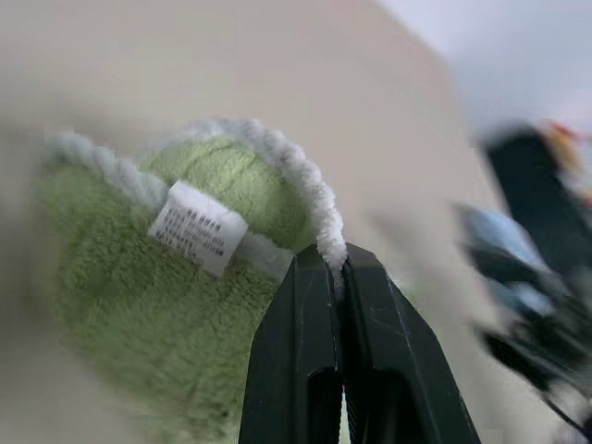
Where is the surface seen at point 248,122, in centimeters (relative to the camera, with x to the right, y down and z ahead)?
(-1.5, -3.2, 11.5)

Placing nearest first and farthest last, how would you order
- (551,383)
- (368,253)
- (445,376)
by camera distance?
(445,376) < (368,253) < (551,383)

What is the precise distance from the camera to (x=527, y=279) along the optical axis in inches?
10.39

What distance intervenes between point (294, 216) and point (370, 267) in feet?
0.119

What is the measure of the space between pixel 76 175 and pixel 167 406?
69 millimetres

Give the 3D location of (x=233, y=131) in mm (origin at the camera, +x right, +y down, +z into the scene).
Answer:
(-20, -29, 116)

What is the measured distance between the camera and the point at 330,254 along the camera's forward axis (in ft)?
0.273

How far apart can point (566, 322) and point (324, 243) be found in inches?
9.25

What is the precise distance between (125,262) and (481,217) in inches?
20.73

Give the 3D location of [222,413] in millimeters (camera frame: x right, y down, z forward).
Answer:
(-18, 47, 90)

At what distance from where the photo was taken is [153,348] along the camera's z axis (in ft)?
0.318

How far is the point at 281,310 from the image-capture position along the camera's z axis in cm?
6.9

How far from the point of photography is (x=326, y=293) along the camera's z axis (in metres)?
0.071

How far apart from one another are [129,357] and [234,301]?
0.102ft

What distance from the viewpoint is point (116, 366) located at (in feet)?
0.313

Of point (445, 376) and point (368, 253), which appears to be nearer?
point (445, 376)

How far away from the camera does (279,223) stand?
0.355 ft

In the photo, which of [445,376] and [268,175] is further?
[268,175]

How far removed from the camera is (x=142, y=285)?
0.331ft

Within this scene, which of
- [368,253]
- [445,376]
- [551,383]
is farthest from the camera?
[551,383]

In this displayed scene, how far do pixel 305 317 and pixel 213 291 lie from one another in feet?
0.146

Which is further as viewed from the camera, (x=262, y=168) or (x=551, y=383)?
(x=551, y=383)

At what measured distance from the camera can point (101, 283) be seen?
99 millimetres
